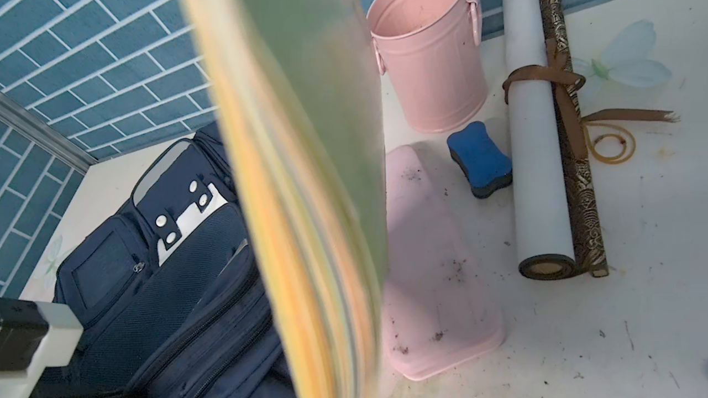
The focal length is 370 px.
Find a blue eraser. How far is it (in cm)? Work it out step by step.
Location: (485, 165)
Edge pixels: (463, 128), (498, 189)
Span in the image = √((498 - 463)² + (189 - 128)²) = 70 px
True span ≈ 6.9 cm
Depth = focal length · true span / span in the image = 370 · 6.9 / 70 = 36.5 cm
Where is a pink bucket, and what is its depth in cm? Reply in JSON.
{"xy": [441, 89], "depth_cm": 36.3}
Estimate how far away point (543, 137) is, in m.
0.311
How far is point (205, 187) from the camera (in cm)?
46.2
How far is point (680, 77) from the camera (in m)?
0.316
